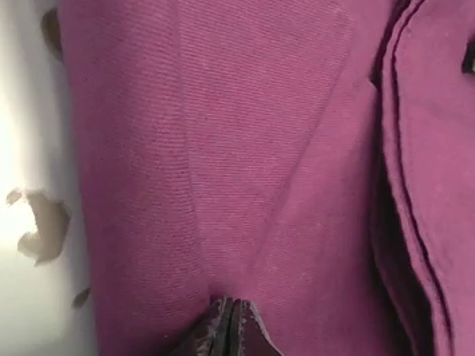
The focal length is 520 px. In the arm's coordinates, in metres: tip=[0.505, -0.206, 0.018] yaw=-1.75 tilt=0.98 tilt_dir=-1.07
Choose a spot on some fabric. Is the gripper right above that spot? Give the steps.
Fabric: at (293, 153)
Where the gripper would land: (226, 302)
Error right in the picture ≈ 0.027 m
Error up in the picture ≈ 0.040 m
Picture right, in the arm's axes = (cos(yaw), sin(yaw)) = (cos(-1.75), sin(-1.75)) = (-0.178, -0.984)
Picture up, in the arm's axes = (-sin(yaw), cos(yaw)) = (0.984, -0.178)
Move = error right × picture right + error up × picture up = 0.027 × (-0.178, -0.984) + 0.040 × (0.984, -0.178) = (0.035, -0.034) m
Goal = tip + move = (0.505, -0.206) + (0.035, -0.034) = (0.540, -0.240) m
Length of the move = √(0.035² + (-0.034)²) = 0.049 m
Lined up (within 0.02 m)? 0.049 ≥ 0.02, so no
